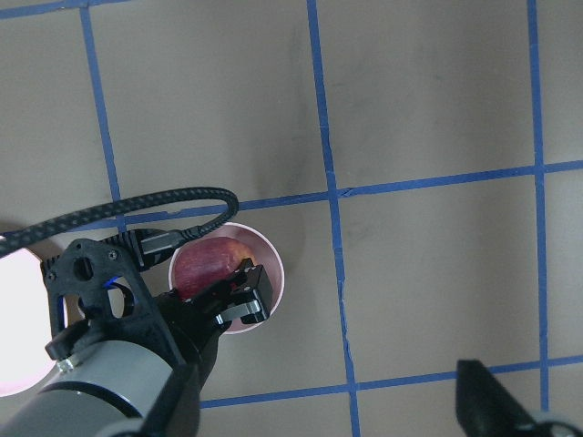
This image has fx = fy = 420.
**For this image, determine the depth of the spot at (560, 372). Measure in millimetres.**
514 mm

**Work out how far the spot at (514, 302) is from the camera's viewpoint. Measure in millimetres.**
499 mm

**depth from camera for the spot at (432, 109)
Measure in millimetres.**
464 mm

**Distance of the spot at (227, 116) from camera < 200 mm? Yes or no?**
no

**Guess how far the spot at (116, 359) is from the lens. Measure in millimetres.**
227 mm

